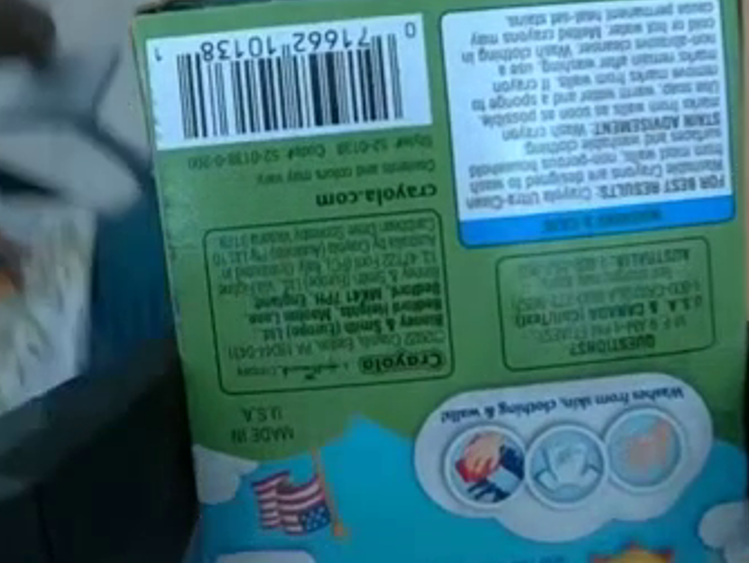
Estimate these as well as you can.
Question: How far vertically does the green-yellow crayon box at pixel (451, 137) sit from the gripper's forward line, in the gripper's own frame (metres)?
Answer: up 0.034

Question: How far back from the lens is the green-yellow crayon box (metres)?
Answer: 0.082

